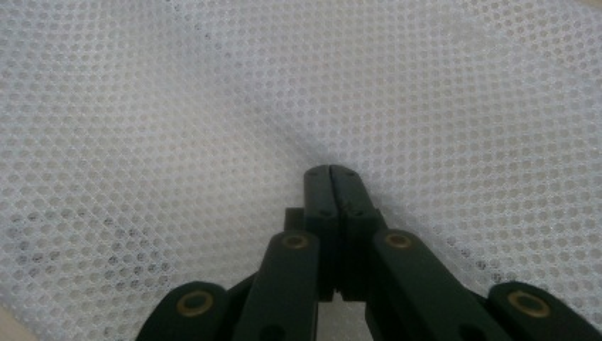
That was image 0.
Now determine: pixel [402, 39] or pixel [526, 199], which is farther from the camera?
pixel [402, 39]

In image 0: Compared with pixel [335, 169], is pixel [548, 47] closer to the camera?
no

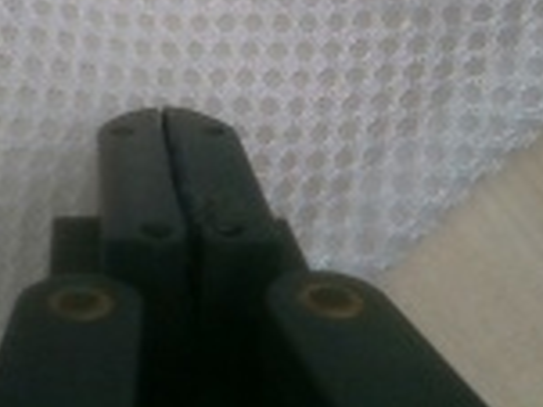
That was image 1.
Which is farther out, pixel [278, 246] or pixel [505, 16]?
pixel [505, 16]

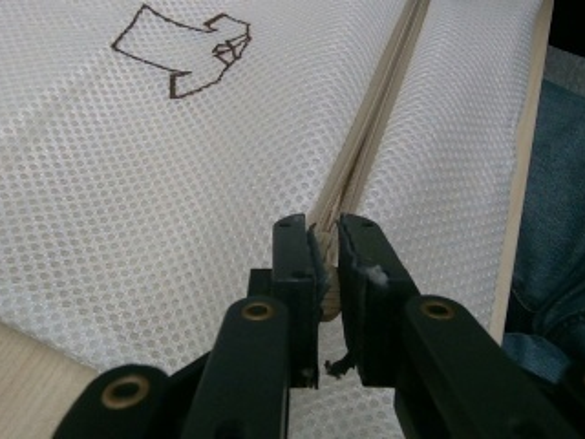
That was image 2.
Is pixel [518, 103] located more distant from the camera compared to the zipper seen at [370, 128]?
yes

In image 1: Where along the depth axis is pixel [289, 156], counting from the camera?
4.8 in

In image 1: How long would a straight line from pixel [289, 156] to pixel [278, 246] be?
1.6 in

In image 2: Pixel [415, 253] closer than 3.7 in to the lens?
no

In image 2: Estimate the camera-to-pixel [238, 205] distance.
5.6 in

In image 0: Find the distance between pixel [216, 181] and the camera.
4.9 in

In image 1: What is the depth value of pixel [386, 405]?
2.5 in

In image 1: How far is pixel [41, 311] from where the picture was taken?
2.7 in

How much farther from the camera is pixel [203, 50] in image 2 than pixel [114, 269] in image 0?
3.7 in

